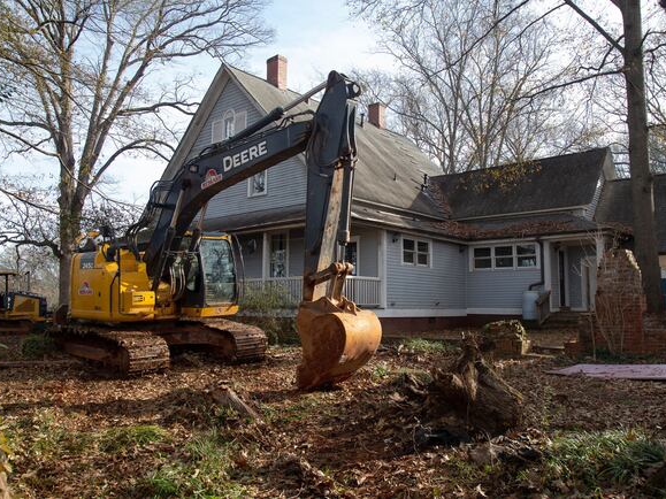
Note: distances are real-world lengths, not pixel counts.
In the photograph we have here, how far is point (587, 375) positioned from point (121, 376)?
7.12 meters

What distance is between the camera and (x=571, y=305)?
67.0 ft

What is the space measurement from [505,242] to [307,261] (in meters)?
14.7

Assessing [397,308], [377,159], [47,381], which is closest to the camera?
[47,381]

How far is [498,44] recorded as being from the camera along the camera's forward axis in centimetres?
2602

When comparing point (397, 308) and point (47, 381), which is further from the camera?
point (397, 308)

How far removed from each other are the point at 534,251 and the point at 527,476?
55.6 feet

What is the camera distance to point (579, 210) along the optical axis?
20414 millimetres

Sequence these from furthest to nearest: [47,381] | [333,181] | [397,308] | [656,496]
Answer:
[397,308] > [47,381] > [333,181] > [656,496]

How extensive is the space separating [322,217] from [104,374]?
5.05m

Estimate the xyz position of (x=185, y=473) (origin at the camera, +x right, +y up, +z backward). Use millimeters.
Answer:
(-1120, -1701, -4540)

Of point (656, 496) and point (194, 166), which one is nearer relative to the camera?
point (656, 496)

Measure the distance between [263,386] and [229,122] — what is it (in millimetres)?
15307

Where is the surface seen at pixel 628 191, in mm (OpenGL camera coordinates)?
(11030, 2169, -22255)

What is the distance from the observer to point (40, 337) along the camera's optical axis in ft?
42.7

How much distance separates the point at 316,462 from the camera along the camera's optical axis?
495cm

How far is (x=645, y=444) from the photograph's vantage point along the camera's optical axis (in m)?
4.17

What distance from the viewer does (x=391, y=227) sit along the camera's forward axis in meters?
17.8

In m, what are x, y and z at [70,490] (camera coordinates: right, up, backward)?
(-1.97, -1.81, -4.48)

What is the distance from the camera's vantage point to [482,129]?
33210mm

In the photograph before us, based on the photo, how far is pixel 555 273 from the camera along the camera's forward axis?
1995 centimetres

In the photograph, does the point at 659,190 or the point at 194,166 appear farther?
the point at 659,190

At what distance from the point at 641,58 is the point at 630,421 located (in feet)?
38.2
